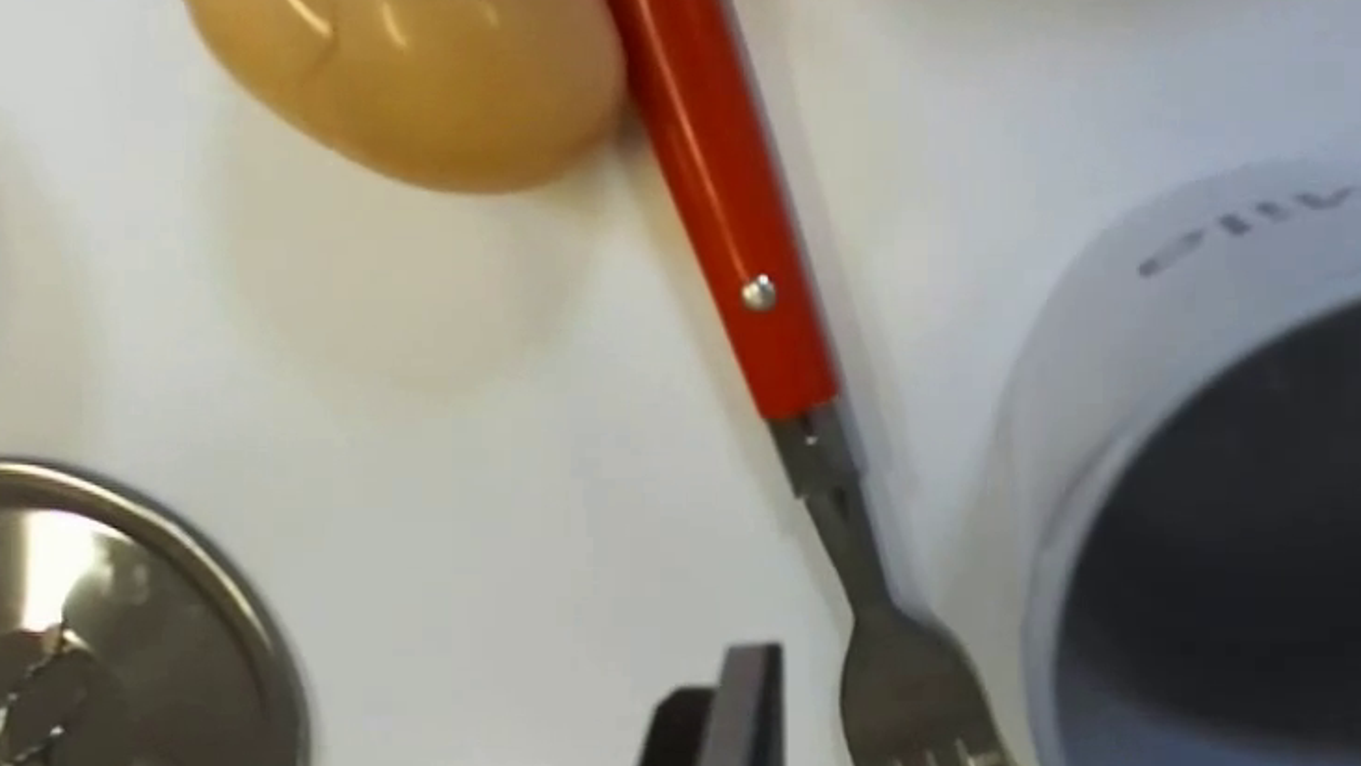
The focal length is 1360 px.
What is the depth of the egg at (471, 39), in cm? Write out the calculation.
Real size ≈ 5.6 cm
Edge pixels: (201, 39), (618, 39)
Size in the image = 618 − 201 = 417 px
Distance from the camera = focal length × real size / size in the image = 1360 × 5.6 / 417 = 18.3 cm
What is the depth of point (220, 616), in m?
0.26
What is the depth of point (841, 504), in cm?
23.1
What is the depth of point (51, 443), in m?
0.25
